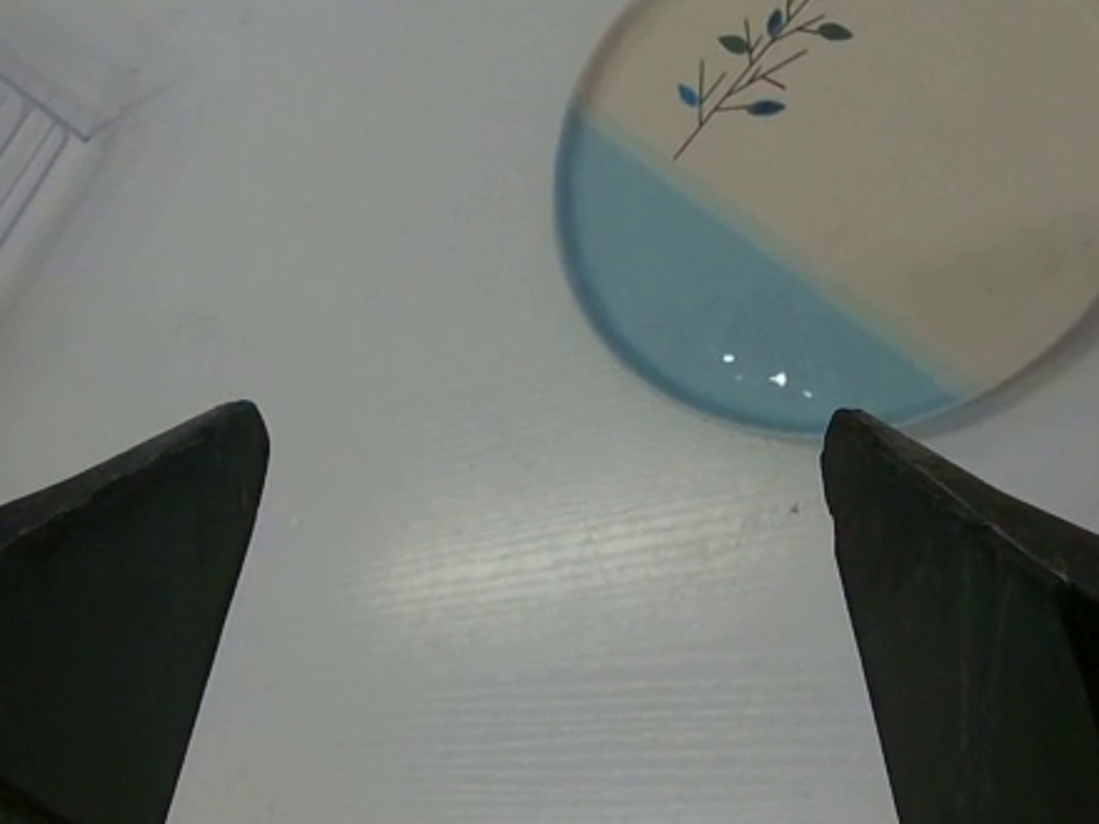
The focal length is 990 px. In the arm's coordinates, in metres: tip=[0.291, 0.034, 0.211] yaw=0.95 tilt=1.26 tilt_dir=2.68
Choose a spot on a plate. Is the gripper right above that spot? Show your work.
Plate: pixel (862, 138)
Where the gripper would land: (845, 551)
Error right in the image ≈ 0.021 m
Error up in the image ≈ 0.139 m
Image right, in the arm's axes = (cos(yaw), sin(yaw)) = (cos(0.95), sin(0.95)) = (0.582, 0.813)
Image up, in the arm's axes = (-sin(yaw), cos(yaw)) = (-0.813, 0.582)
Move = error right * image right + error up * image up = 0.021 * (0.582, 0.813) + 0.139 * (-0.813, 0.582) = (-0.101, 0.098) m
Goal = tip + move = (0.291, 0.034) + (-0.101, 0.098) = (0.190, 0.132) m
Length of the move = sqrt((-0.101)^2 + 0.098^2) = 0.141 m
Lined up (within 0.02 m)? 0.141 >= 0.02, so no
